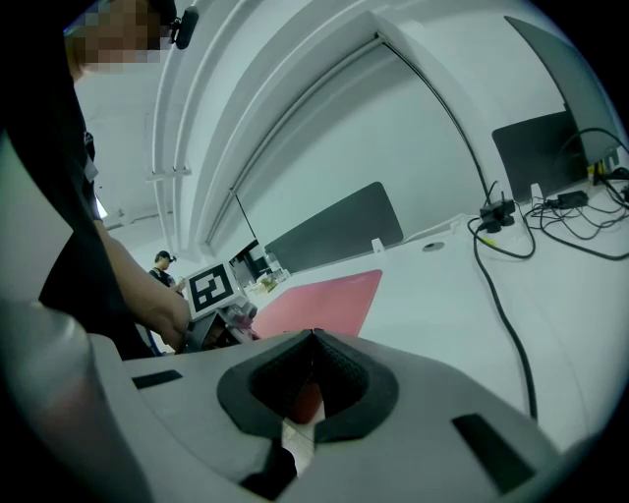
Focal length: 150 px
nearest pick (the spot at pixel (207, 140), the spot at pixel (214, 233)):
spot at pixel (207, 140)
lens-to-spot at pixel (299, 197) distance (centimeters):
101.7
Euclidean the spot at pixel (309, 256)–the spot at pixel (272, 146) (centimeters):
90.8
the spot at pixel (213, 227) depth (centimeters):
209.0
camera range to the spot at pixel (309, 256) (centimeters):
79.0
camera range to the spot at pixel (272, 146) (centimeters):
97.9
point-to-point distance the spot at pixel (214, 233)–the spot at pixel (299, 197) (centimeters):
191.2
